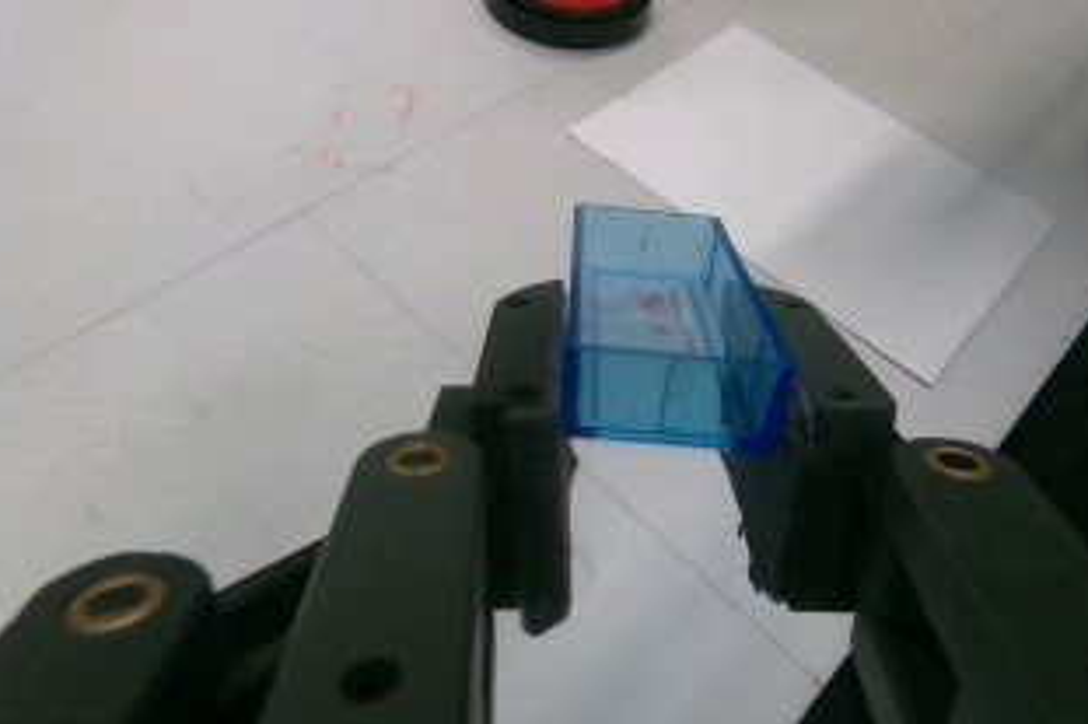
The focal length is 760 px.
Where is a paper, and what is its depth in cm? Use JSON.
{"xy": [890, 236], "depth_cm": 26.1}
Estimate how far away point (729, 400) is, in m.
0.091
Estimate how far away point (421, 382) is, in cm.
20.8
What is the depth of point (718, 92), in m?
0.290
